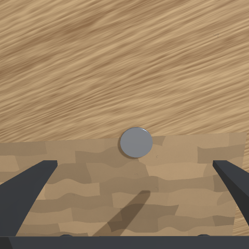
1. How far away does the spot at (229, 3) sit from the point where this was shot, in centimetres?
12.0 centimetres
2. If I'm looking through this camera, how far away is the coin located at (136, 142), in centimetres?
15.3 centimetres
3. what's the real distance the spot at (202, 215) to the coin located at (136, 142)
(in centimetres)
9.5 centimetres
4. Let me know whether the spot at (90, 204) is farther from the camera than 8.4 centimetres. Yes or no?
Yes
